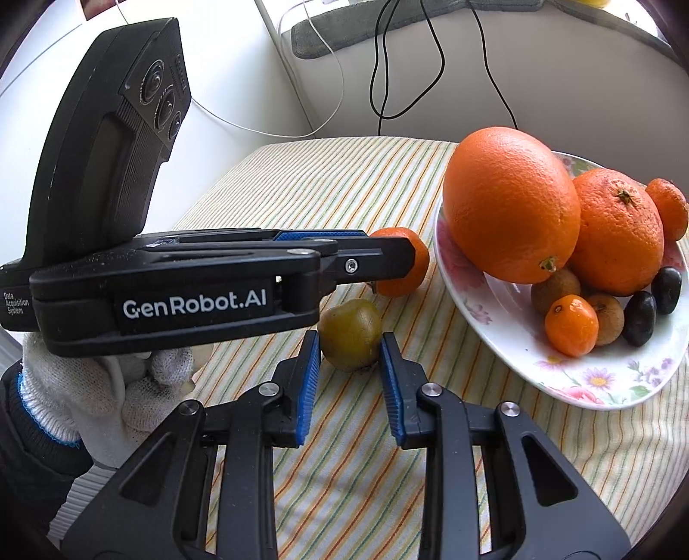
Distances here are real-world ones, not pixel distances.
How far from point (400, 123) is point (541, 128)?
0.232m

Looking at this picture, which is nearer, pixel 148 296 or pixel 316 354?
pixel 148 296

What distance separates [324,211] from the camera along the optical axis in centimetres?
22.2

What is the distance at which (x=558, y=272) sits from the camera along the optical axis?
0.093m

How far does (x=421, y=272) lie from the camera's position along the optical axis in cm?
12.9

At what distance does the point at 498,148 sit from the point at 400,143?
20.0cm

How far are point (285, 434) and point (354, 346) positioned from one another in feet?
0.170

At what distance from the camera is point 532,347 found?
0.086 meters

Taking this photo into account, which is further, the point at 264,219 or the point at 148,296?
the point at 264,219

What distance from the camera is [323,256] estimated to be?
8.2 cm

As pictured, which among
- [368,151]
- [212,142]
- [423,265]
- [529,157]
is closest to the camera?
[529,157]

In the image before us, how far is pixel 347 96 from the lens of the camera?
0.389 m

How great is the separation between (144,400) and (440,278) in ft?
0.540

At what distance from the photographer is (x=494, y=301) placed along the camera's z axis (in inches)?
4.20

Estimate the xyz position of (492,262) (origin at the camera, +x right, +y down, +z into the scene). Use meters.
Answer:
(0.057, -0.004, 0.093)

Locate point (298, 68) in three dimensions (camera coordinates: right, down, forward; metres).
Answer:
(-0.092, -0.387, 0.388)

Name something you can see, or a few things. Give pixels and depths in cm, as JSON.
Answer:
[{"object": "green fruit", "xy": [350, 334], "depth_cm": 10.9}]

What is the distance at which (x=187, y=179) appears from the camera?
338mm
